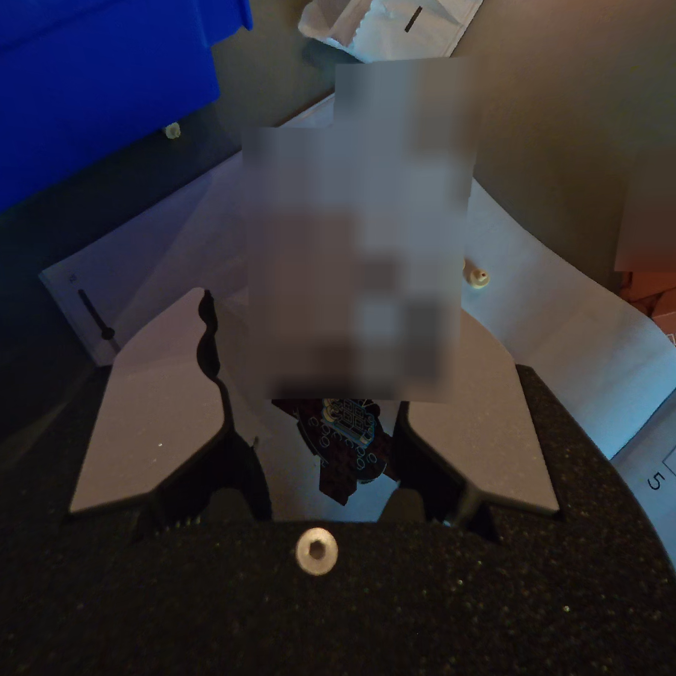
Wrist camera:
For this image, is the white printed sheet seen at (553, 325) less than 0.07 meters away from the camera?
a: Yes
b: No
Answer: b
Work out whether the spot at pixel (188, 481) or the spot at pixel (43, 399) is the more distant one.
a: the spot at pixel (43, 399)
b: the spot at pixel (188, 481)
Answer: a
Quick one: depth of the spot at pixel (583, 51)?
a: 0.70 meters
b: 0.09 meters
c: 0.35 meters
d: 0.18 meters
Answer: d
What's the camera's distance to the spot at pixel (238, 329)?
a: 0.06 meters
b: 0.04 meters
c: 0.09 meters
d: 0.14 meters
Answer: d
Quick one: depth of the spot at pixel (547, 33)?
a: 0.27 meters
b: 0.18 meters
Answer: b
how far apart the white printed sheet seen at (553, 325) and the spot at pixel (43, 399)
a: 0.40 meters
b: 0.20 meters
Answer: b
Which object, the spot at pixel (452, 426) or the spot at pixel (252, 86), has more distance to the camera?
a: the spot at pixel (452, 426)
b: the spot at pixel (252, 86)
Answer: b
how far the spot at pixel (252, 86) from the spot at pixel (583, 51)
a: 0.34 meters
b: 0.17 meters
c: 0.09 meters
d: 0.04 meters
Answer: b
